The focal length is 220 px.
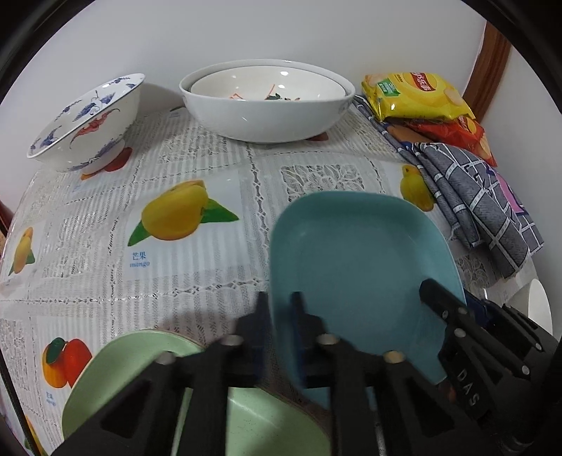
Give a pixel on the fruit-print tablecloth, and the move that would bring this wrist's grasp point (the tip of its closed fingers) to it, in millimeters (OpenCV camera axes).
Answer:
(183,288), offset (-62, -6, 1)

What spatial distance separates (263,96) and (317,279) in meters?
0.262

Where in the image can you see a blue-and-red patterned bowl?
[87, 122]

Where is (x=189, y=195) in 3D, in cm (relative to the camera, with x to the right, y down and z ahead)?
(-6.9, -3.8, 15.8)

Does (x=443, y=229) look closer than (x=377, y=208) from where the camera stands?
No

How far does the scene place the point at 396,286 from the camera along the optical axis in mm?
144

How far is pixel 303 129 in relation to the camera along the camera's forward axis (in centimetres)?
17.7

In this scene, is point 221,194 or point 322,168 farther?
point 322,168

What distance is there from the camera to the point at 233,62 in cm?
22.0

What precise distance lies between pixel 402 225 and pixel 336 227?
0.199 ft

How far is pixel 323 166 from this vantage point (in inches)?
7.70

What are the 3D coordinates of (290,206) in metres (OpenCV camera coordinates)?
(0.008, -0.025, 0.140)

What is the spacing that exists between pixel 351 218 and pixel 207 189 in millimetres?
115

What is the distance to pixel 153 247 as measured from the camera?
5.53 inches

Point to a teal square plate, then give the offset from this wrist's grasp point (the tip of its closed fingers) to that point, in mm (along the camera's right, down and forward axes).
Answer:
(355, 259), offset (57, -24, 21)

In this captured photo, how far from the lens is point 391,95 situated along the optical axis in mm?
222

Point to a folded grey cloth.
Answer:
(474, 196)

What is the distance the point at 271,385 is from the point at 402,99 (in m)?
0.359

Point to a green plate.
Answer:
(140, 368)

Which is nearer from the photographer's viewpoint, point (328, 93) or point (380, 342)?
point (380, 342)

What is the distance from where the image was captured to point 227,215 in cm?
16.0

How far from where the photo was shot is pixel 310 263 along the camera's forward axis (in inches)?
5.79
